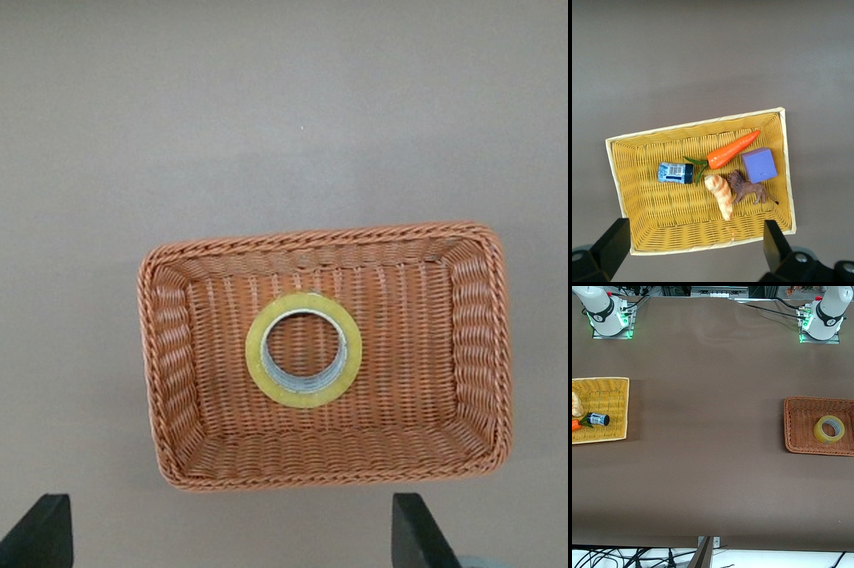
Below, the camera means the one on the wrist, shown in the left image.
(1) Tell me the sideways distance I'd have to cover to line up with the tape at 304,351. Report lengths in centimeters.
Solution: Right 4.7 cm.
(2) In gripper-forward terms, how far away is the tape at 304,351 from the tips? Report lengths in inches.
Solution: About 16.1 in.
